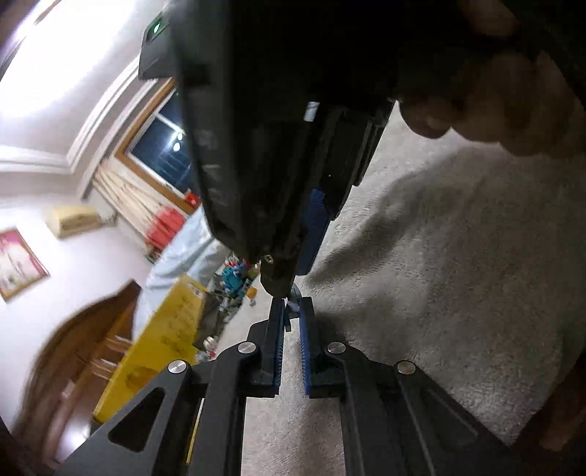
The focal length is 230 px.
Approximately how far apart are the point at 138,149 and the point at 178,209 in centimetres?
115.6

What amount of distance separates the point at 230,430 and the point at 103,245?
9.190 feet

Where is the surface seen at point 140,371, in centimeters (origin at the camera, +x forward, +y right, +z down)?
(16.2, -15.4, 12.6)

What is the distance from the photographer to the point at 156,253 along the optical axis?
246.6 cm

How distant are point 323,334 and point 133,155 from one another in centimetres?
347.7

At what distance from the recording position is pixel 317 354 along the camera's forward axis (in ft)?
0.26

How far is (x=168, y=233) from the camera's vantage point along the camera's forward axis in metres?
2.35

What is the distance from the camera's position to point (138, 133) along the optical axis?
7.533 feet

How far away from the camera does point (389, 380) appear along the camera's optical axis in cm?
6.3

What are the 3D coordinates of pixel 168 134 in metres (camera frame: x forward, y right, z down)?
(2.455, -1.707, -1.535)

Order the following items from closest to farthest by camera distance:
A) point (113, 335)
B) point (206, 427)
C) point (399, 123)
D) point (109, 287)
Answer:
point (206, 427), point (399, 123), point (113, 335), point (109, 287)

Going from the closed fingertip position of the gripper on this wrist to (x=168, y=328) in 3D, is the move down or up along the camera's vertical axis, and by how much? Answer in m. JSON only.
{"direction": "down", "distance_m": 0.082}

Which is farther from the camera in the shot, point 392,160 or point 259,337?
point 392,160

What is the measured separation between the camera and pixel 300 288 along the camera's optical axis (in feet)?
0.48

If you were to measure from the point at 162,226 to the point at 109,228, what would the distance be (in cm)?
86.6

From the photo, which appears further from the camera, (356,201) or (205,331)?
(205,331)

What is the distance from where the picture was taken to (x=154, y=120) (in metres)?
2.33

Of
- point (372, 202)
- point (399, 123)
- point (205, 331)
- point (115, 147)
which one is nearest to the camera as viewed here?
point (372, 202)

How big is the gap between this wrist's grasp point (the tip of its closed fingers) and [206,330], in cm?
17.4

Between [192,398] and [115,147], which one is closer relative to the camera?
[192,398]

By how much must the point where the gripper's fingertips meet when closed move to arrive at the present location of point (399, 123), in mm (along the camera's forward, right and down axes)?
(36, 97, -146)

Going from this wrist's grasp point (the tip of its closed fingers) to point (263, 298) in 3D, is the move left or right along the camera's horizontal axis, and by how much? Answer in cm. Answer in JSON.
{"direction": "left", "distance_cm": 2.6}

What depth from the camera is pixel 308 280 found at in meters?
0.14

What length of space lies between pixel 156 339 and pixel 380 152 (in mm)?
320

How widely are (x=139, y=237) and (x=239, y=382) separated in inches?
124.41

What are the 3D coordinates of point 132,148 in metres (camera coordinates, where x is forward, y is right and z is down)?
(2.341, -2.255, -1.376)

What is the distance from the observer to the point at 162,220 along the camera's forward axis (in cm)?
232.5
